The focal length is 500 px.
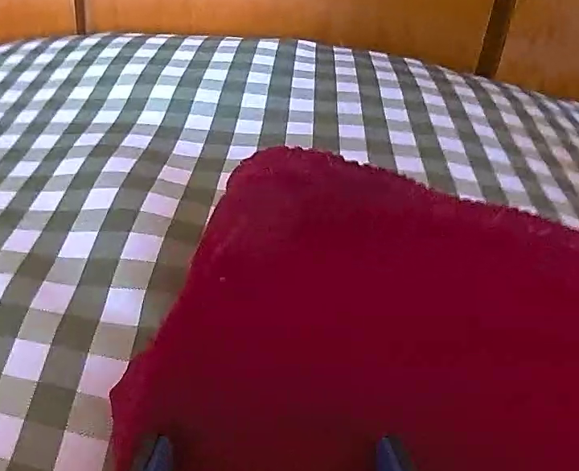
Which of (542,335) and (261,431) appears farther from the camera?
(542,335)

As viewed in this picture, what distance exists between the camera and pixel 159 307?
0.17m

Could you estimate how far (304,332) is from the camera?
0.489 ft

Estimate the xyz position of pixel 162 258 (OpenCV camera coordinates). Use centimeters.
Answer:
(-5.1, 0.9, 19.3)

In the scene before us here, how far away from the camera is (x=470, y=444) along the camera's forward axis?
12.8 centimetres

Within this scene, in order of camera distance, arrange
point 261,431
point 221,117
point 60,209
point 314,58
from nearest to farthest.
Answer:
point 261,431 < point 60,209 < point 221,117 < point 314,58

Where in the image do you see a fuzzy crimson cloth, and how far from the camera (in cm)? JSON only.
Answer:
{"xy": [476, 368], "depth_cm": 14.7}

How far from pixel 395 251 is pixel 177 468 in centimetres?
10.6

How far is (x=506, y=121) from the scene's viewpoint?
12.93 inches

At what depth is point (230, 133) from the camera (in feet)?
0.91

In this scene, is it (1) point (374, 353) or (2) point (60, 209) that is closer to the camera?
(1) point (374, 353)

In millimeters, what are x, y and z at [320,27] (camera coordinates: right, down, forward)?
(30, -196, 438)

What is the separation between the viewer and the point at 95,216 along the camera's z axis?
0.695ft

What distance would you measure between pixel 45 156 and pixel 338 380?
206mm

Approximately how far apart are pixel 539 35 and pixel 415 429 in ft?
1.42

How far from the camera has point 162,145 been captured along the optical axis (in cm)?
26.3

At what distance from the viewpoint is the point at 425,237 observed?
0.601 feet

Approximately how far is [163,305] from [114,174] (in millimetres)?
95
